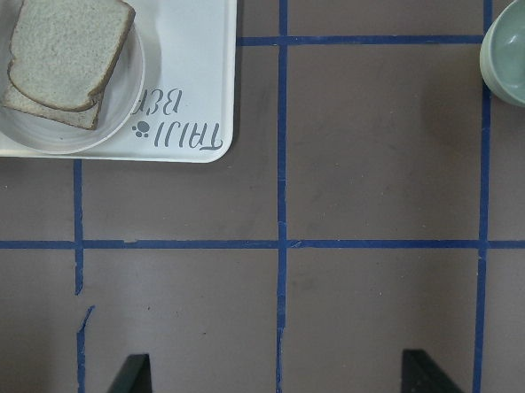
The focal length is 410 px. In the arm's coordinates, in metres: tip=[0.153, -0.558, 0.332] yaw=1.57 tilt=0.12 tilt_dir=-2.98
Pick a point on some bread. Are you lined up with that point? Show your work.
Bread: pixel (66, 42)
Going straight down, the gripper lands at: (259, 262)
Gap right in the picture ≈ -0.202 m
Gap up in the picture ≈ 0.246 m
Picture right, in the arm's axes = (cos(yaw), sin(yaw)) = (cos(1.57), sin(1.57)) = (0.001, 1.000)
Picture up, in the arm's axes = (-sin(yaw), cos(yaw)) = (-1.000, 0.001)
Move = gap right · picture right + gap up · picture up = -0.202 · (0.001, 1.000) + 0.246 · (-1.000, 0.001) = (-0.246, -0.202) m
New position = tip + move = (0.153, -0.558) + (-0.246, -0.202) = (-0.093, -0.760) m
Length of the move = √((-0.246)² + (-0.202)²) = 0.318 m
Lined up (within 0.02 m)? 0.318 ≥ 0.02, so no
